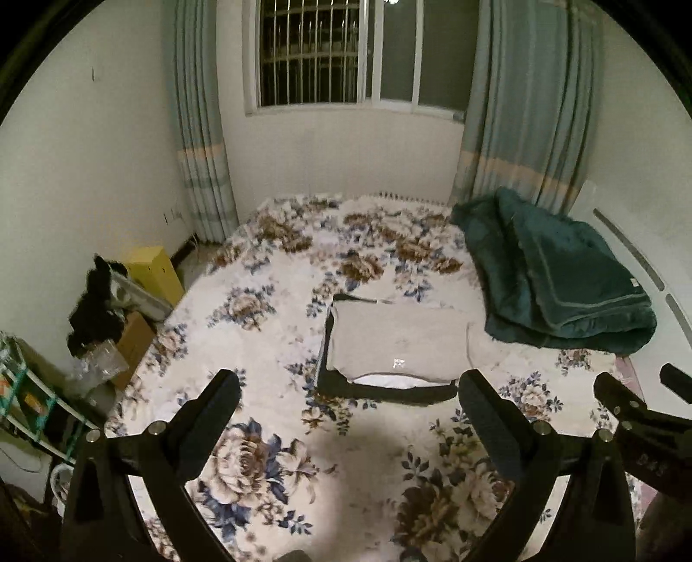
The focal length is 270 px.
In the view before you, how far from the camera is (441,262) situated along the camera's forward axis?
100.7 centimetres

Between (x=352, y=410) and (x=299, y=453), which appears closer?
(x=299, y=453)

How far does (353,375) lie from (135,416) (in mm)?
639

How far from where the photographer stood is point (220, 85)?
1.249 m

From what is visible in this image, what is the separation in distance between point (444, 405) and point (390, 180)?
4.524 ft

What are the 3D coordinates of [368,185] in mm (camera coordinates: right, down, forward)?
(144, -695, 1608)

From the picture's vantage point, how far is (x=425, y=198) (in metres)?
1.575

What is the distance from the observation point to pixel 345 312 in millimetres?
587

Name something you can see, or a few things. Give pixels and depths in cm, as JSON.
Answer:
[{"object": "folded black garment", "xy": [384, 391], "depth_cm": 52.3}, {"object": "folded beige garment", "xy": [395, 342], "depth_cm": 53.7}]

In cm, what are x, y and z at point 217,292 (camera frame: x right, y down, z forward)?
(-46.2, -0.4, 88.1)

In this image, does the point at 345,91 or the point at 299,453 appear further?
the point at 345,91

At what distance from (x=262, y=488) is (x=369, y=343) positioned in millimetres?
403

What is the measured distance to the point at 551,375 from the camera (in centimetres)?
64.7

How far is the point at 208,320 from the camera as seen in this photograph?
787 millimetres

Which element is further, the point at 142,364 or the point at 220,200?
the point at 220,200

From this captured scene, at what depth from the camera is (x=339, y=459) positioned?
19.83 inches

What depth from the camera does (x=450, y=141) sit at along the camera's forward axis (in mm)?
1297

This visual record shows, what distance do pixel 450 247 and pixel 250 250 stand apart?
0.849m
